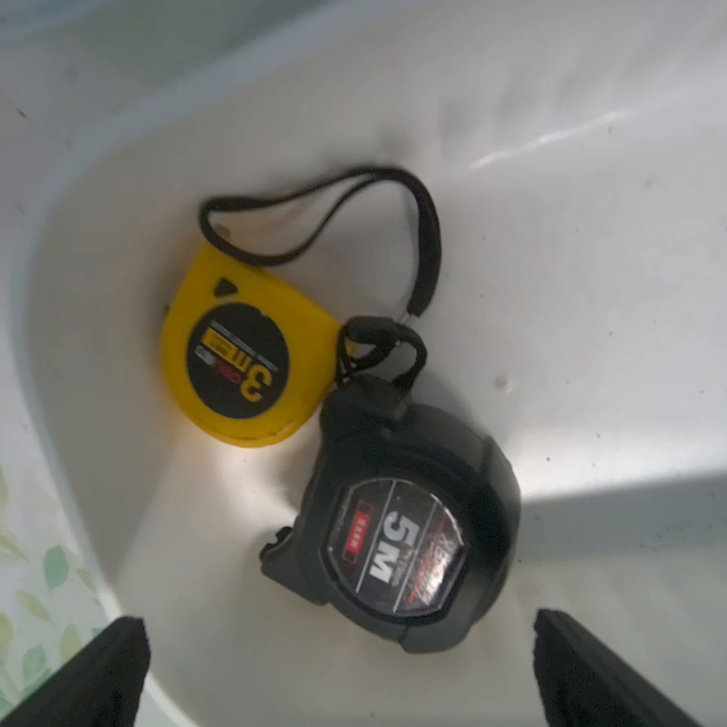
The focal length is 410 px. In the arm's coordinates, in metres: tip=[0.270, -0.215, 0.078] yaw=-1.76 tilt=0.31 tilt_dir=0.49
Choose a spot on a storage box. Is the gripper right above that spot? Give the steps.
Storage box: at (652, 219)
Going straight down, the gripper lands at: (354, 558)
Gap right in the image ≈ 0.082 m
Gap up in the image ≈ 0.088 m
Image right, in the arm's axes = (cos(yaw), sin(yaw)) = (cos(-1.76), sin(-1.76)) = (-0.188, -0.982)
Image up, in the arm's axes = (-sin(yaw), cos(yaw)) = (0.982, -0.188)
Move = gap right × image right + gap up × image up = 0.082 × (-0.188, -0.982) + 0.088 × (0.982, -0.188) = (0.071, -0.097) m
Goal = tip + move = (0.270, -0.215) + (0.071, -0.097) = (0.341, -0.312) m
Distance to move = √(0.071² + (-0.097)²) = 0.120 m
Lined up (within 0.02 m)? 0.120 ≥ 0.02, so no
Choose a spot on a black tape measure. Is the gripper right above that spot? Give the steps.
Black tape measure: at (407, 536)
Going straight down, the gripper lands at: (354, 558)
Gap right in the image ≈ 0.015 m
Gap up in the image ≈ 0.009 m
Image right, in the arm's axes = (cos(yaw), sin(yaw)) = (cos(-1.76), sin(-1.76)) = (-0.188, -0.982)
Image up, in the arm's axes = (-sin(yaw), cos(yaw)) = (0.982, -0.188)
Move = gap right × image right + gap up × image up = 0.015 × (-0.188, -0.982) + 0.009 × (0.982, -0.188) = (0.006, -0.016) m
Goal = tip + move = (0.270, -0.215) + (0.006, -0.016) = (0.276, -0.231) m
Distance to move = √(0.006² + (-0.016)²) = 0.017 m
Lined up (within 0.02 m)? 0.017 < 0.02, so yes
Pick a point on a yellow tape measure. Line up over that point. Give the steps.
Yellow tape measure: at (236, 365)
Going straight down, the gripper lands at: (354, 558)
Gap right in the image ≈ -0.041 m
Gap up in the image ≈ 0.048 m
Image right, in the arm's axes = (cos(yaw), sin(yaw)) = (cos(-1.76), sin(-1.76)) = (-0.188, -0.982)
Image up, in the arm's axes = (-sin(yaw), cos(yaw)) = (0.982, -0.188)
Move = gap right × image right + gap up × image up = -0.041 × (-0.188, -0.982) + 0.048 × (0.982, -0.188) = (0.055, 0.031) m
Goal = tip + move = (0.270, -0.215) + (0.055, 0.031) = (0.325, -0.184) m
Distance to move = √(0.055² + 0.031²) = 0.063 m
Lined up already (within 0.02 m)? 0.063 ≥ 0.02, so no
